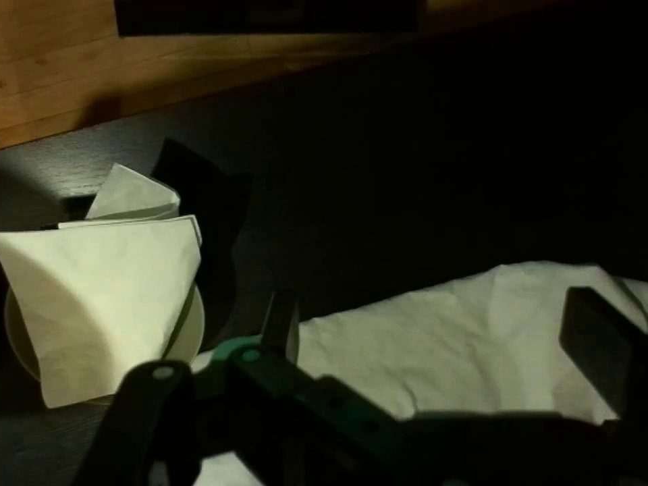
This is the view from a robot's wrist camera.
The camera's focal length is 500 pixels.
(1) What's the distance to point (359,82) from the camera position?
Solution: 491 millimetres
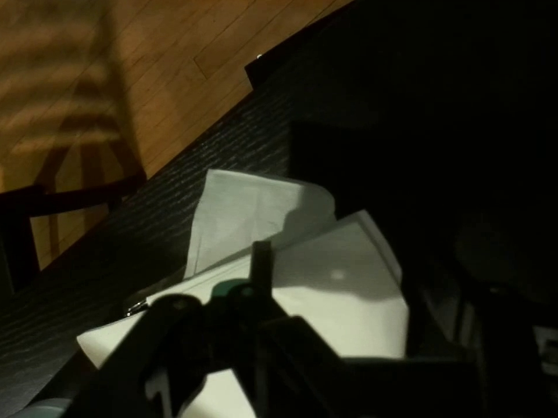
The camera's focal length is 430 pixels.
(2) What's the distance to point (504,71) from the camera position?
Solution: 221 millimetres
